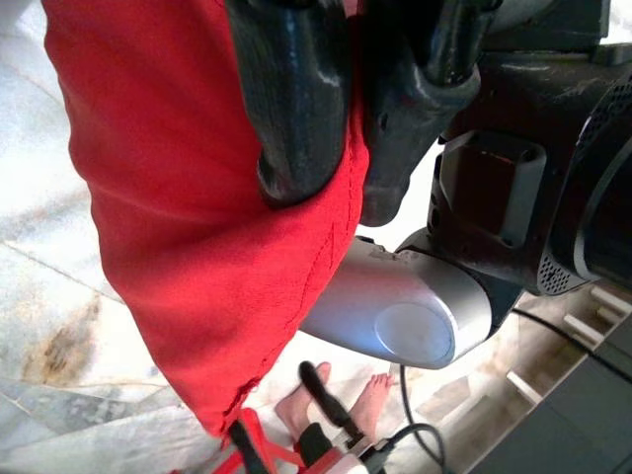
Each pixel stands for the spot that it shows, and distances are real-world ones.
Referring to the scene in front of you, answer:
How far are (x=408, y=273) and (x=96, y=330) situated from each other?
0.857 meters

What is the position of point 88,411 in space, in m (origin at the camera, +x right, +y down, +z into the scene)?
(-0.572, 0.435, 0.959)

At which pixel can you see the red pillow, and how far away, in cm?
(197, 179), 10.0 cm

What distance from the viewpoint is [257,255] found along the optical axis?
3.15 inches

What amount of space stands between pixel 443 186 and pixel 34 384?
1.023 metres

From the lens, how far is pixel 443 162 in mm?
231

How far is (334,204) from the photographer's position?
72 mm

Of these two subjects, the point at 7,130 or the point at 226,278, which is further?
the point at 7,130

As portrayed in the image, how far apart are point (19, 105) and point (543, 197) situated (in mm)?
792

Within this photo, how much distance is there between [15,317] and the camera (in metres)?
0.793

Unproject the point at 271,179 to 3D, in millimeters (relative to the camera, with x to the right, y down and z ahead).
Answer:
(-8, -10, 68)

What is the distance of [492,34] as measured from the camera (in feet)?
0.664

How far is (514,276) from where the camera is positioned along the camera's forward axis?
0.700ft

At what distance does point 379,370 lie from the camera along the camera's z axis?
142.8cm

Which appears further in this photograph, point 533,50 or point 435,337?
point 435,337

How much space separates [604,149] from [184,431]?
1.258 meters

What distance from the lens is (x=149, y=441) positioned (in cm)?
109.3
